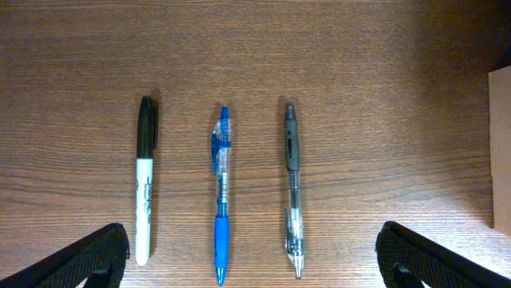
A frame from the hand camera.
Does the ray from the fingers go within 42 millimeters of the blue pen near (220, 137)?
Yes.
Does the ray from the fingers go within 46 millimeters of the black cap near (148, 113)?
No.
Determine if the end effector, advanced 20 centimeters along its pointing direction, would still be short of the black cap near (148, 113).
No.
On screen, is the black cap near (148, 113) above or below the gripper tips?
The black cap near (148, 113) appears above the gripper tips in the photo.
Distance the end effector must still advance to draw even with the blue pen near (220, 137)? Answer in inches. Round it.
About 5 inches along the axis.
